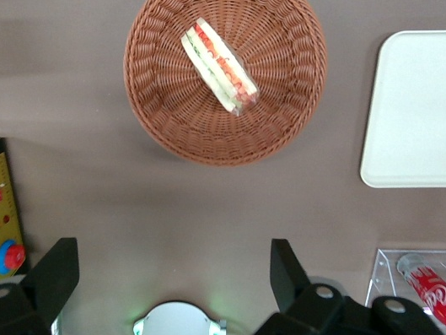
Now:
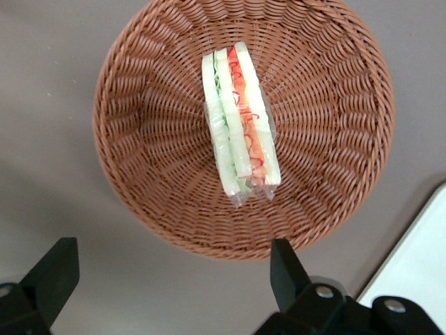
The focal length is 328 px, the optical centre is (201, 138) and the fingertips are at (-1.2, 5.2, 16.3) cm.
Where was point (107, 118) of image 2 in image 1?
[141, 105]
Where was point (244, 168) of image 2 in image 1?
[231, 91]
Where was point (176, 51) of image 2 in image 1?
[163, 43]
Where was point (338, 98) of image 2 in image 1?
[280, 22]
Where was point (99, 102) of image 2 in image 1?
[132, 97]
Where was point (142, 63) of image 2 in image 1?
[145, 61]
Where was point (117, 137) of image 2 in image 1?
[152, 115]
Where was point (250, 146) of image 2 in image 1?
[231, 78]
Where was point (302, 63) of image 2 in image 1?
[245, 11]
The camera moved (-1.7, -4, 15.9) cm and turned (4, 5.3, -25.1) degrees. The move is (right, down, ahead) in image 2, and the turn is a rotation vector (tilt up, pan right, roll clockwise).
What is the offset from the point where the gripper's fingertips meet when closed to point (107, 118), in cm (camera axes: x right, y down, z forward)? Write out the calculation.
In image 1: (141, 105)
Lens distortion: small
Corrected for the turn = (141, 105) rotated by (-4, -5.3, 25.1) degrees = (126, 98)
Disparity in y = 98 − 118 = -20 px
Pixels from centre = 98 − 138 = -40 px
Depth = (focal length × move down − pixels from centre × move ahead) / disparity = (328 × (-4) − (-40) × 15.9) / (-20) = (-1312 − (-636)) / (-20) = -676 / (-20) = 33.8 cm
Right of the camera = (x − centre x) × depth / focal length = (107 − 201) × 33.8 / 328 = -9.7 cm
Down from the camera = (y − centre y) × depth / focal length = (118 − 138) × 33.8 / 328 = -2.1 cm
From the fingertips = (right, down, depth) − fingertips = (-9.7, -2.1, 33.8) − (-1.2, 5.2, 16.3) = (-8.5, -7.3, 17.5) cm
Would the fingertips close on that exact spot? no
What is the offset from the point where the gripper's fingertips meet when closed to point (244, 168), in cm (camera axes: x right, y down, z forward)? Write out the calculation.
In image 1: (231, 91)
Lens distortion: small
Corrected for the turn = (231, 91) rotated by (-4, -5.3, 25.1) degrees = (213, 124)
Disparity in y = 124 − 168 = -44 px
Pixels from centre = 124 − 138 = -14 px
Depth = (focal length × move down − pixels from centre × move ahead) / disparity = (328 × (-4) − (-14) × 15.9) / (-44) = (-1312 − (-222.6)) / (-44) = -1089.4 / (-44) = 24.8 cm
Right of the camera = (x − centre x) × depth / focal length = (244 − 201) × 24.8 / 328 = 3.3 cm
Down from the camera = (y − centre y) × depth / focal length = (168 − 138) × 24.8 / 328 = 2.3 cm
From the fingertips = (right, down, depth) − fingertips = (3.3, 2.3, 24.8) − (-1.2, 5.2, 16.3) = (4.5, -2.9, 8.5) cm
Would the fingertips close on that exact spot? no
